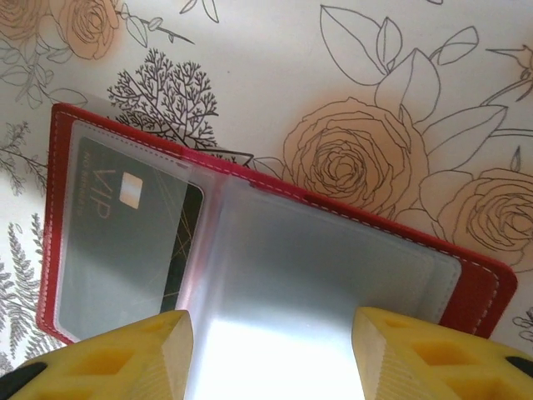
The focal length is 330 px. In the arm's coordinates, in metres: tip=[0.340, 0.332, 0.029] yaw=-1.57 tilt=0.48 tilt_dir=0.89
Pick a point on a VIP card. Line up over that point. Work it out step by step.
VIP card: pixel (117, 226)
Where the gripper would land: (282, 310)
Gap right in the picture ≈ -0.062 m
Gap up in the picture ≈ 0.023 m
Picture right, in the arm's axes = (cos(yaw), sin(yaw)) = (cos(-1.57), sin(-1.57)) = (0.001, -1.000)
Picture up, in the arm's axes = (-sin(yaw), cos(yaw)) = (1.000, 0.001)
Move = gap right × picture right + gap up × picture up = -0.062 × (0.001, -1.000) + 0.023 × (1.000, 0.001) = (0.023, 0.062) m
New position = tip + move = (0.340, 0.332) + (0.023, 0.062) = (0.363, 0.394) m
Distance to move = √(0.023² + 0.062²) = 0.066 m
Already lined up (within 0.02 m)? 0.066 ≥ 0.02, so no
